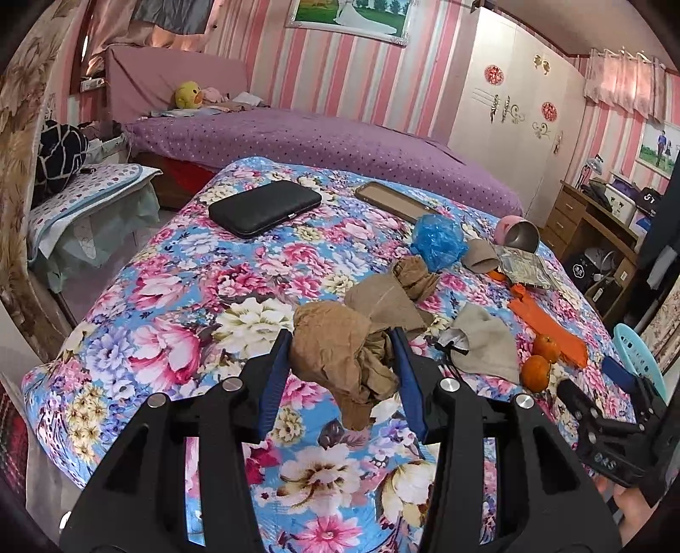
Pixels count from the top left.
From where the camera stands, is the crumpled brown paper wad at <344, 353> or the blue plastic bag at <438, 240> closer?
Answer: the crumpled brown paper wad
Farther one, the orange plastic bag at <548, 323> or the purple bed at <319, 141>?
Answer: the purple bed
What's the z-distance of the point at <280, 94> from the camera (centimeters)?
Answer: 238.7 centimeters
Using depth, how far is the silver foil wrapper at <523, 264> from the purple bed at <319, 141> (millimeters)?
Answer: 887 millimeters
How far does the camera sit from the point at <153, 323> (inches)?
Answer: 6.1 inches
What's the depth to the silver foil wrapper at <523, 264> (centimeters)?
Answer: 32.7 centimeters
